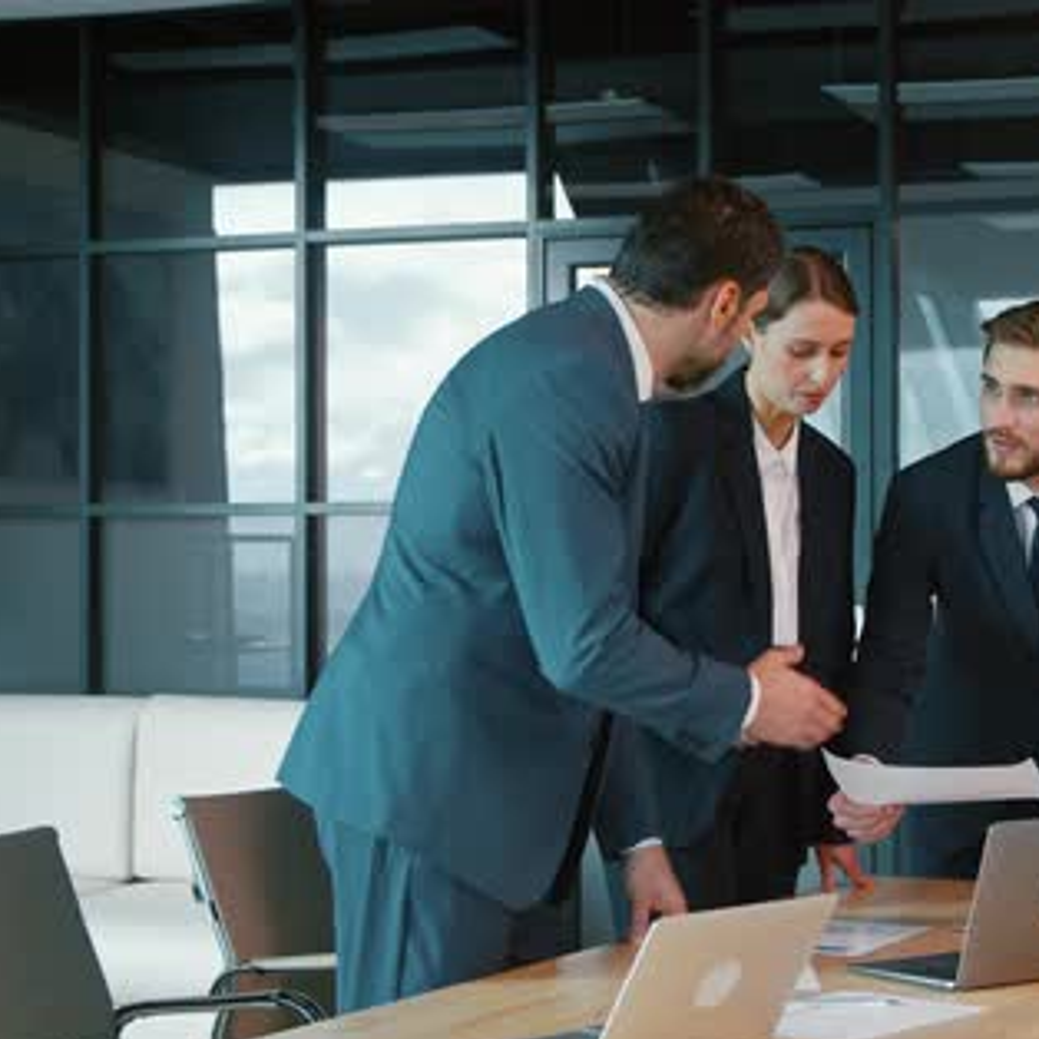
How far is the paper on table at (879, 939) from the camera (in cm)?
333.6
